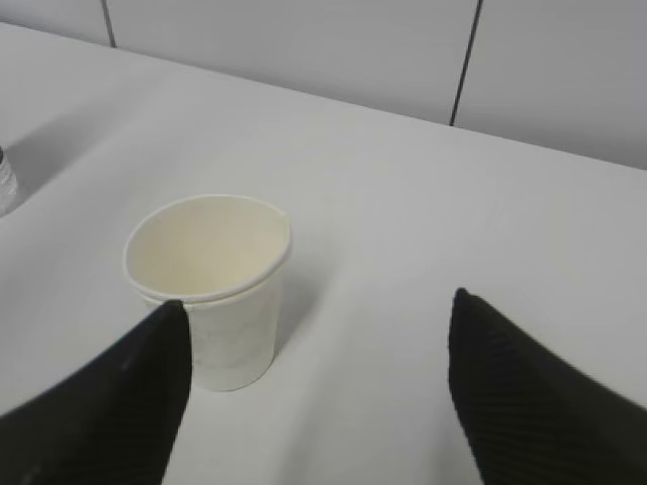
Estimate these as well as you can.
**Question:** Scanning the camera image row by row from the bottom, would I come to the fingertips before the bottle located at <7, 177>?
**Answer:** Yes.

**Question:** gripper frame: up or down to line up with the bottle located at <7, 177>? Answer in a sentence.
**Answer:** To aim directly at the bottle located at <7, 177>, the end effector must shift, in its own frame, down.

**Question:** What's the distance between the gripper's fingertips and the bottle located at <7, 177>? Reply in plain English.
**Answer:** Straight-line range from the fingertips to the bottle located at <7, 177>: 339 mm.

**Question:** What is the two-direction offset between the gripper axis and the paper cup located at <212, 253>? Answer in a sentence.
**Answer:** The sideways and vertical offset from the gripper's axis to the paper cup located at <212, 253> is 57 mm left and 55 mm down.

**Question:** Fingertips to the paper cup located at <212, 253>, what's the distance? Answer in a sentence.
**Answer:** The distance separating the paper cup located at <212, 253> from the fingertips is 165 mm.

